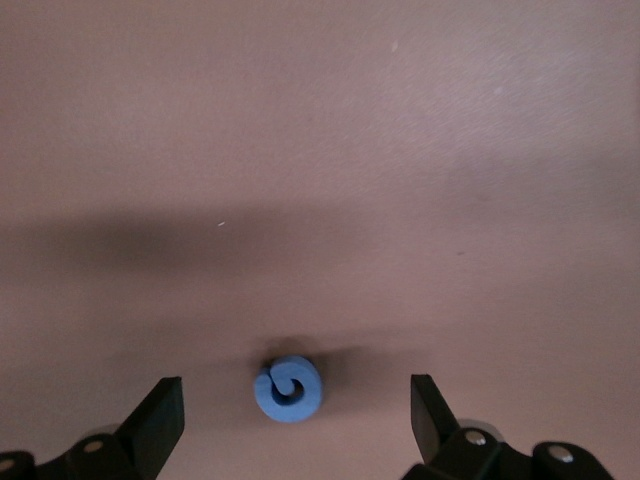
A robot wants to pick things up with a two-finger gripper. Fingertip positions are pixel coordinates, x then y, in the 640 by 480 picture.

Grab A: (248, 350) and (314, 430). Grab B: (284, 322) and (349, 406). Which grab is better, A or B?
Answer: A

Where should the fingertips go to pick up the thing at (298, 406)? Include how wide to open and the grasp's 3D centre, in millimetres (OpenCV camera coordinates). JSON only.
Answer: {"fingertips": [[233, 377], [344, 395]], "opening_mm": 55, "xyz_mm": [-16, 71, 189]}

